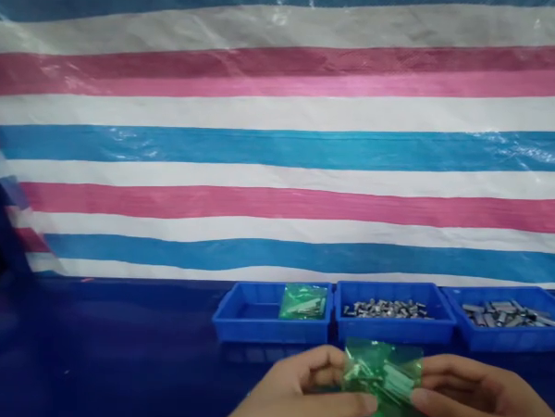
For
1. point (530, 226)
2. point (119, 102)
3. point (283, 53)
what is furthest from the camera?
point (119, 102)

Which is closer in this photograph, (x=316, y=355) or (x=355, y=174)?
(x=316, y=355)

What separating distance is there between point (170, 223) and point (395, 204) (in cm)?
40.0

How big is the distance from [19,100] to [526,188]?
806 millimetres

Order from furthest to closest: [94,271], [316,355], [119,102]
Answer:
[94,271] → [119,102] → [316,355]

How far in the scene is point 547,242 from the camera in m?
0.423

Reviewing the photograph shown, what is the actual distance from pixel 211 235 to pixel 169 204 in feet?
0.344

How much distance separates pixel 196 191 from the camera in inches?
21.45

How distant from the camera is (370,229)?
494 mm

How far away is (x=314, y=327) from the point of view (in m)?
0.371

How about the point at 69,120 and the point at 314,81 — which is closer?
the point at 314,81

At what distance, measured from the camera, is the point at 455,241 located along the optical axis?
46.1 cm

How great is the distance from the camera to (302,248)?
0.536 meters

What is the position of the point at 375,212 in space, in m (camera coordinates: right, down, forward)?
(0.162, 0.008, 0.473)

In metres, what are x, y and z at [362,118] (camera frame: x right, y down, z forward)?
(0.117, -0.165, 0.386)

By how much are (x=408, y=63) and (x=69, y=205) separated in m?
0.645

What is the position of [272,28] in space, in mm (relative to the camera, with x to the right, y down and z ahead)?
(-6, -287, 343)

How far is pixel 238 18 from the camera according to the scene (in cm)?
34.8

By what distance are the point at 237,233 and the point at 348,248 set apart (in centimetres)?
20.0

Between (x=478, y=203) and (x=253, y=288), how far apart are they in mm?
385

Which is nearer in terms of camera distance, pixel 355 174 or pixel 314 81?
pixel 314 81

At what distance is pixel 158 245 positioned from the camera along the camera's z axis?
1.976ft

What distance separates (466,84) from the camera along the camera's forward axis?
1.093ft
